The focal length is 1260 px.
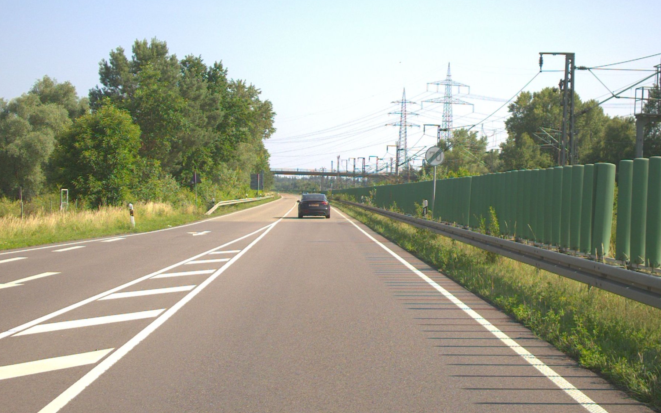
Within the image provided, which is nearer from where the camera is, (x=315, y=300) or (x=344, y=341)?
(x=344, y=341)

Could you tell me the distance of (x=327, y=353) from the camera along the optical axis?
1169 centimetres

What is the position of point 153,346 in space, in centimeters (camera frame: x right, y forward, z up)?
(-170, 1211, -134)

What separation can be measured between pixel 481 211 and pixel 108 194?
34.0 meters

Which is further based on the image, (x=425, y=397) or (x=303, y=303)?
(x=303, y=303)

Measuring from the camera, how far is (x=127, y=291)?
18.7 metres

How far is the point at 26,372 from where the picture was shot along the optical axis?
10.4m

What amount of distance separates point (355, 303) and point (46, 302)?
13.6ft

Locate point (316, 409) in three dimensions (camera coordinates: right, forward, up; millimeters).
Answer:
(-95, 8691, -1394)

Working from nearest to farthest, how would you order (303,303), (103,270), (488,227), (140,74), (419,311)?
(419,311)
(303,303)
(103,270)
(488,227)
(140,74)

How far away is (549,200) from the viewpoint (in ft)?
67.0

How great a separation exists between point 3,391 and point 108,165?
49786 millimetres

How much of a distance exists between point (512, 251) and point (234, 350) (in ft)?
36.2

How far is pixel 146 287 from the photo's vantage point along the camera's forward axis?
19.5 meters

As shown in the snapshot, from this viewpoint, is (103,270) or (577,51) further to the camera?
(577,51)

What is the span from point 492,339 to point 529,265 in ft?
29.2

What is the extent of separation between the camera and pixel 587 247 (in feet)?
57.4

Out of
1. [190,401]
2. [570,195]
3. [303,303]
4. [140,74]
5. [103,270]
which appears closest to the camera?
[190,401]

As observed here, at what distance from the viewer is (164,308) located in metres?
15.8

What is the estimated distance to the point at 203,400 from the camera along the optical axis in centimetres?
904

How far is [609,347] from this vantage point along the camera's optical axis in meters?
11.4

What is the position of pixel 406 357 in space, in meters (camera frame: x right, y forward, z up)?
(0.69, 11.40, -1.36)

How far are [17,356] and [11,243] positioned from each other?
2161cm
